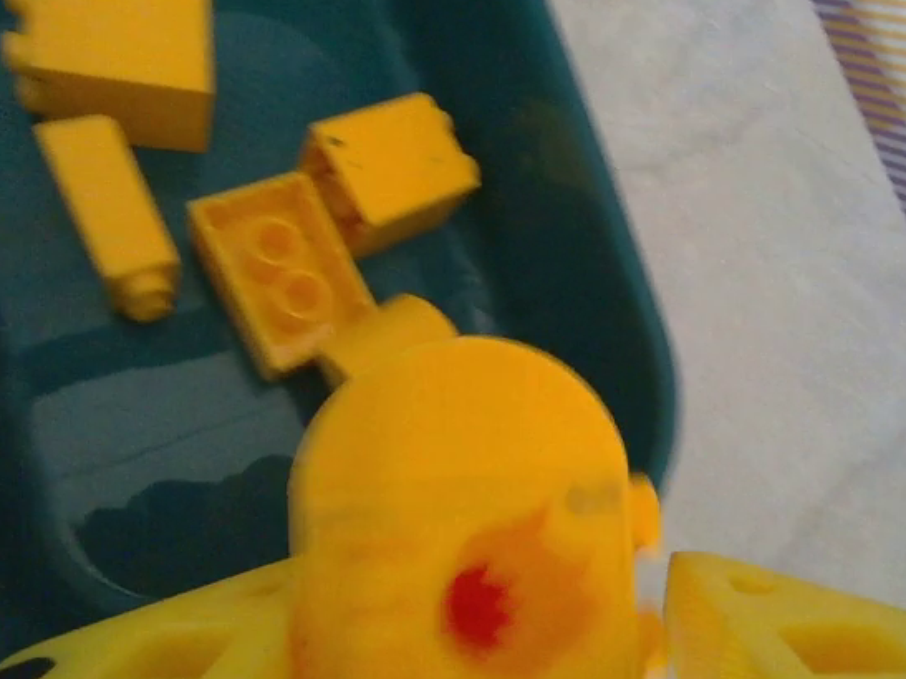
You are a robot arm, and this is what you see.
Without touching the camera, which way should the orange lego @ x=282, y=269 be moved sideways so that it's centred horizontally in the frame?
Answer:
right
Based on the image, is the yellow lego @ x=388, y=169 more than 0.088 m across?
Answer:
no
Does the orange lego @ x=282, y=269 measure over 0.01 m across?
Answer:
yes
